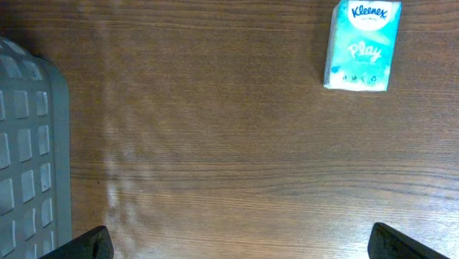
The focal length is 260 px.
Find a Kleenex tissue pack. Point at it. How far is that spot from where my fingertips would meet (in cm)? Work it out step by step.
Where the fingertips would meet: pixel (240, 239), depth ~ 9.5 cm
Kleenex tissue pack: pixel (366, 19), depth ~ 22.5 cm
Ahead = object depth - fingertip depth = 22.5 - 9.5 = 13.0 cm
Right of the fingertips ~ 10.8 cm
Down from the fingertips ~ -14.3 cm
Straight-line distance = sqrt(ahead**2 + right**2 + down**2) = sqrt(13.0**2 + 10.8**2 + (-14.3)**2) = 22.1 cm
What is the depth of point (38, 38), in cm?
28.0
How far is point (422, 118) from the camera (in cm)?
26.3
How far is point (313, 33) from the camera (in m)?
0.257
